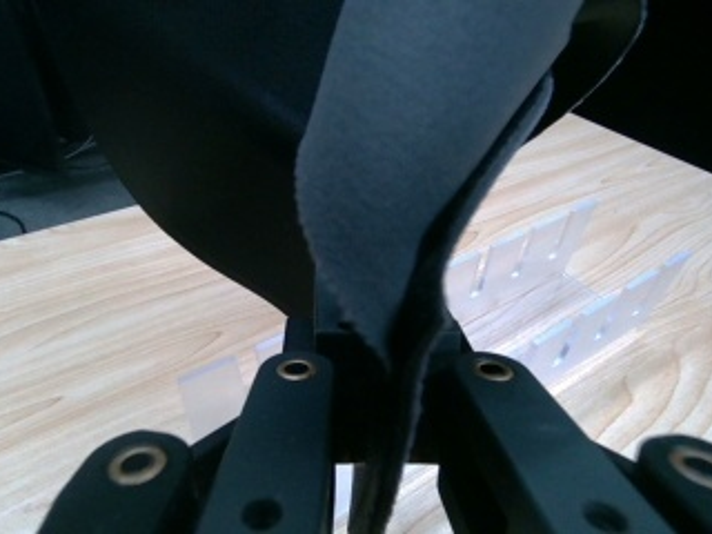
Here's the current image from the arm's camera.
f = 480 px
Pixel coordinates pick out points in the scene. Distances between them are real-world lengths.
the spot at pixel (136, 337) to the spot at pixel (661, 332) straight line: 14 in
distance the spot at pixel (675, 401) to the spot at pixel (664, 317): 3 in
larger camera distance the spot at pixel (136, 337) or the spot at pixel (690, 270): the spot at pixel (690, 270)
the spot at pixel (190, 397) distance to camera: 8 in
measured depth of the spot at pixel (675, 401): 12 in
